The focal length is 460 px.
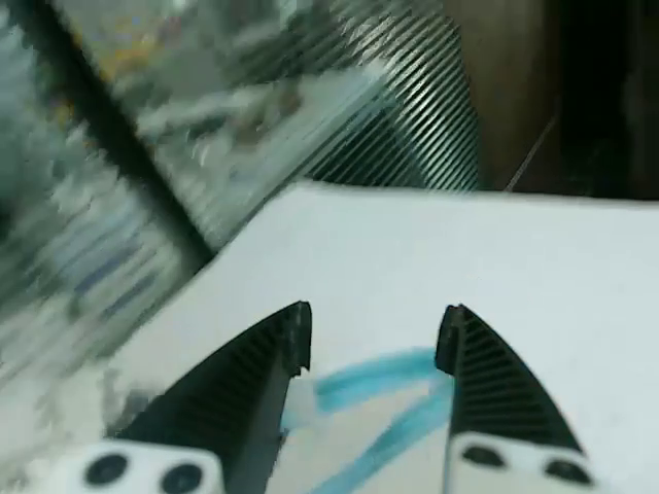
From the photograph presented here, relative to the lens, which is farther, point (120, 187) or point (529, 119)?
point (529, 119)

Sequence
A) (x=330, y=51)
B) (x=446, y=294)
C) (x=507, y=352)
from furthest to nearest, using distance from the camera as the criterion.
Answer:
1. (x=330, y=51)
2. (x=446, y=294)
3. (x=507, y=352)

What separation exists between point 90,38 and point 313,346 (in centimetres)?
51.0

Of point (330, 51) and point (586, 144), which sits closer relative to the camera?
point (330, 51)

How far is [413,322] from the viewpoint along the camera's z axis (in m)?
0.45

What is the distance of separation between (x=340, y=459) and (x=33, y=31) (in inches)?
23.63

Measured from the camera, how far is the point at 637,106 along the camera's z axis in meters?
1.02

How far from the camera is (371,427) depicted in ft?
1.25

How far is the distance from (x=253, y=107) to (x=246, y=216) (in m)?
0.19

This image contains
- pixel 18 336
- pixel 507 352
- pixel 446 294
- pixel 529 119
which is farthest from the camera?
pixel 529 119

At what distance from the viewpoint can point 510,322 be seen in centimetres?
40.4

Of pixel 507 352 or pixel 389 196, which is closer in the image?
pixel 507 352

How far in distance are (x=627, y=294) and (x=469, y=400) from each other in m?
0.35

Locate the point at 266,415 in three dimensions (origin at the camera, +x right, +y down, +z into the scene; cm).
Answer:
(-1.5, 3.4, 9.5)

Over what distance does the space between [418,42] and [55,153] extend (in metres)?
0.76

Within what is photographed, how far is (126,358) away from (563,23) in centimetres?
155.0

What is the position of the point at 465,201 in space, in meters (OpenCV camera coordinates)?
(0.152, -0.056, 0.558)

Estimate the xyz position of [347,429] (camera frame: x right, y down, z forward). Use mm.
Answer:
(7, 153, 390)

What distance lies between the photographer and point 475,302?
437 mm

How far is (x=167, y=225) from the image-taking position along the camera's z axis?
2.367ft

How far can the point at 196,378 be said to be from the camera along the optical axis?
3.83 inches

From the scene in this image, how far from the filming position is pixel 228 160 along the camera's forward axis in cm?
79.7

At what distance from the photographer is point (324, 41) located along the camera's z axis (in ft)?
2.90
